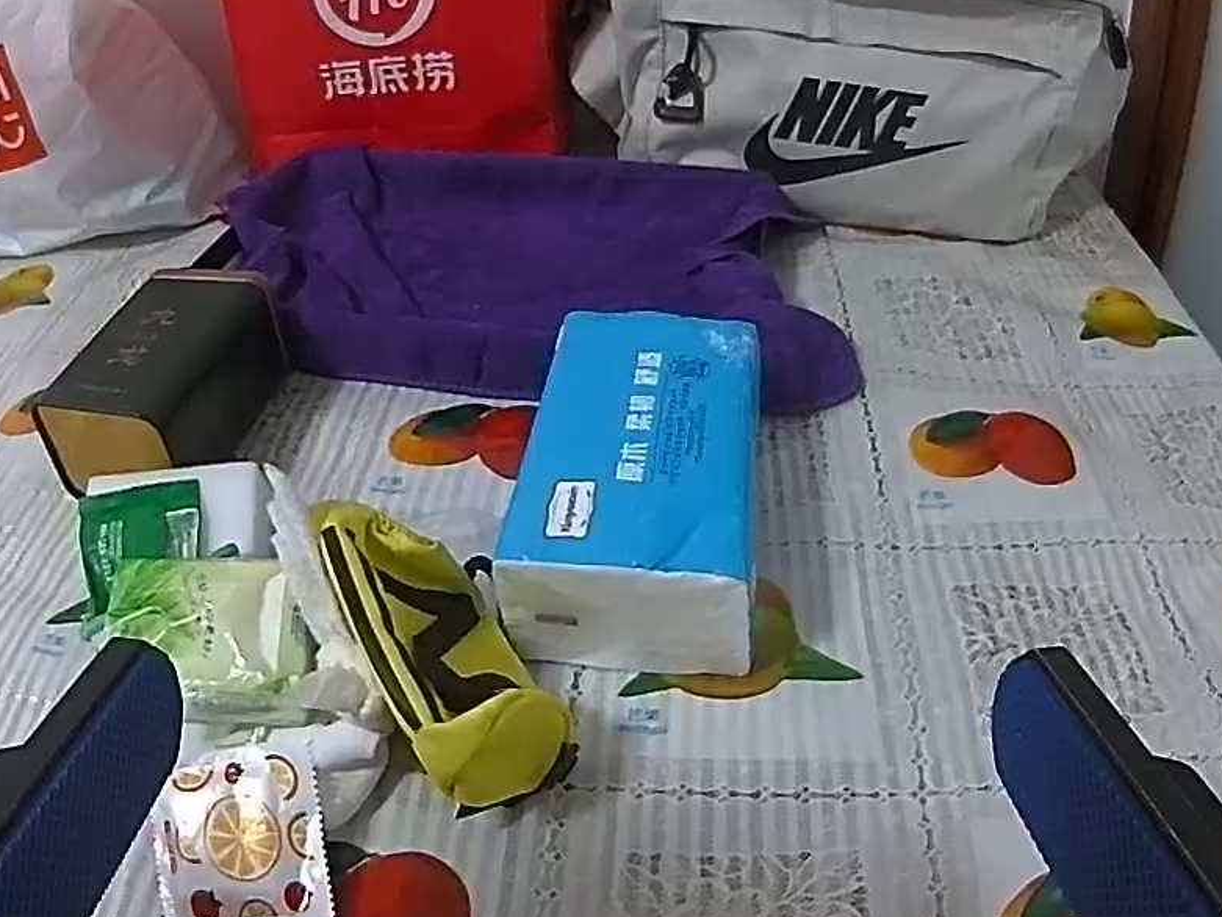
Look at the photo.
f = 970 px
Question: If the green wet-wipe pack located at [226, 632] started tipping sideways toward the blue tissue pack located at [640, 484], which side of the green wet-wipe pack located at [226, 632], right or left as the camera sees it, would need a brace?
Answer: right

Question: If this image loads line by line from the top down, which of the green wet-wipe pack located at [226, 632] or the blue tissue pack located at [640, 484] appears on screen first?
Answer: the blue tissue pack

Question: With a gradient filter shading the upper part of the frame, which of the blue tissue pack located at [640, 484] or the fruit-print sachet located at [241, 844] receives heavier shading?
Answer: the blue tissue pack

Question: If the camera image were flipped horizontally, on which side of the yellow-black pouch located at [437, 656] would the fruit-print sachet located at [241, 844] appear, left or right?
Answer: right

